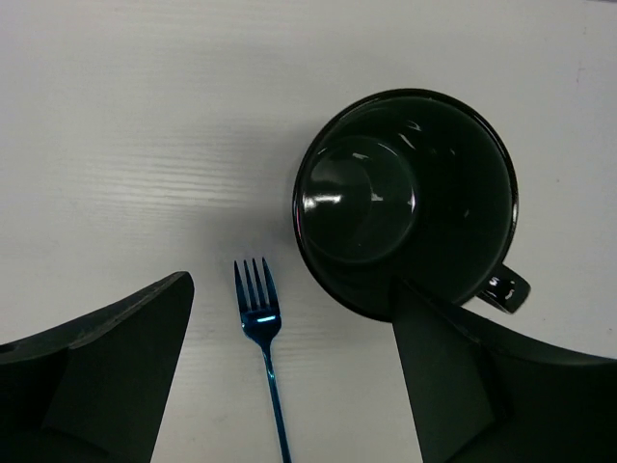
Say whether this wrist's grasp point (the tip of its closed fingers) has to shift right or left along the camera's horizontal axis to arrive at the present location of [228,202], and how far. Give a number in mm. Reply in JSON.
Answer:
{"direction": "left", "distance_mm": 38}

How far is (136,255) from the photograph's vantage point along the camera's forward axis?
21.5 cm

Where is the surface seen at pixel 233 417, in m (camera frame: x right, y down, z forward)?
(-0.045, 0.113, 0.236)

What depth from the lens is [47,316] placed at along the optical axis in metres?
0.21

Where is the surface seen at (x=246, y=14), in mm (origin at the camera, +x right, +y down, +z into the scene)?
(-32, -123, 207)

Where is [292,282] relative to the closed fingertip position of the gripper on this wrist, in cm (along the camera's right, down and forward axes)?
(-0.2, 1.0, 8.0)

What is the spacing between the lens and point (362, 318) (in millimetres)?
238

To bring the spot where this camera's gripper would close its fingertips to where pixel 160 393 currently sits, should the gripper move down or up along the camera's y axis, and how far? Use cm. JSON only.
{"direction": "down", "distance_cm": 3.2}

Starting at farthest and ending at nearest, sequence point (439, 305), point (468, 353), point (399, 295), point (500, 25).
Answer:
1. point (500, 25)
2. point (399, 295)
3. point (439, 305)
4. point (468, 353)

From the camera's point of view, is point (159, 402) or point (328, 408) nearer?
point (159, 402)

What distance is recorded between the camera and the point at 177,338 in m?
0.14

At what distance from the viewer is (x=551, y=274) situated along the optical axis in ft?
0.82

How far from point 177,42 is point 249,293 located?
146mm

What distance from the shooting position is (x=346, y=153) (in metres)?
0.22

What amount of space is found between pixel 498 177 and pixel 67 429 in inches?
6.18

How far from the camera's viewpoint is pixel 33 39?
0.19 metres

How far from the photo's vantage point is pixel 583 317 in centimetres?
25.9

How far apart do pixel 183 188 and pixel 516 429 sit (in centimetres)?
19.3

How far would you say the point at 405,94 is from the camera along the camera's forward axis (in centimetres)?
13.8

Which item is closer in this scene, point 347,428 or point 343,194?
point 343,194

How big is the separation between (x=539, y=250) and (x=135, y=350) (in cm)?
25.0

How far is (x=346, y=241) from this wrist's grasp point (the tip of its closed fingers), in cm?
8.3

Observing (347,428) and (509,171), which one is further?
(347,428)

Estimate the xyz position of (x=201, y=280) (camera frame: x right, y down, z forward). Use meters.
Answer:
(-0.061, 0.025, 0.222)

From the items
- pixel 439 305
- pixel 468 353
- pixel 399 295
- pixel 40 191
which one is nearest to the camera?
pixel 468 353

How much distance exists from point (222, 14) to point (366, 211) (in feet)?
0.45

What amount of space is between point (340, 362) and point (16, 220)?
0.20 m
